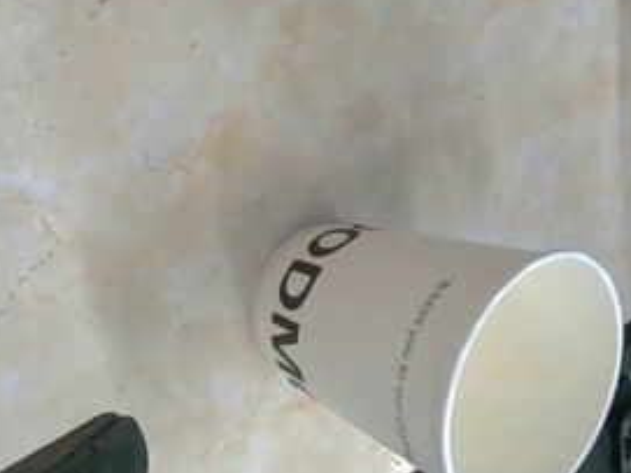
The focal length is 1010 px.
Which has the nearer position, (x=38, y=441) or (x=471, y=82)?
(x=38, y=441)

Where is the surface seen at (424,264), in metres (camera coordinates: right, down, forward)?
(0.035, 0.009, 0.317)

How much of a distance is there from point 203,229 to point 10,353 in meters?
0.075

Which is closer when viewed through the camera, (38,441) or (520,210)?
(38,441)

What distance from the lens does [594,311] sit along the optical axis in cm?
32.8

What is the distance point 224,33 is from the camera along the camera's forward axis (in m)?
0.341

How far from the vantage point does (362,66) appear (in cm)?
38.2

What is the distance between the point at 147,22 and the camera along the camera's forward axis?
32.2cm

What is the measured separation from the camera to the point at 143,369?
34.7 centimetres

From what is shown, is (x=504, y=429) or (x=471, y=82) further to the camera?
(x=471, y=82)

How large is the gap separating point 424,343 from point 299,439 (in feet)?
0.406

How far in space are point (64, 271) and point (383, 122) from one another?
0.138 meters

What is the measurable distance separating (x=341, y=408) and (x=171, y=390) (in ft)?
0.203

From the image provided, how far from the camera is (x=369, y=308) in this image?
319 mm

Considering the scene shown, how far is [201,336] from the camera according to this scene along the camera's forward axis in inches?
14.15

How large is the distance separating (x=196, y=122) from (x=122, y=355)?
0.265 ft

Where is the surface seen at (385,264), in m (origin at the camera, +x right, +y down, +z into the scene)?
(0.023, 0.010, 0.329)

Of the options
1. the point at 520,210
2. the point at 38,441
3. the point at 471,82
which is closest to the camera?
the point at 38,441

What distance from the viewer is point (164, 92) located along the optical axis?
0.331m

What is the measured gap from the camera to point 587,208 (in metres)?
0.498

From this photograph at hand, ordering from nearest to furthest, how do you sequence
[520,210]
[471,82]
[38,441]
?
1. [38,441]
2. [471,82]
3. [520,210]

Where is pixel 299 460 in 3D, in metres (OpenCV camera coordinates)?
(-0.006, 0.090, 0.403)

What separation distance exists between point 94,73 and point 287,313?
101 millimetres
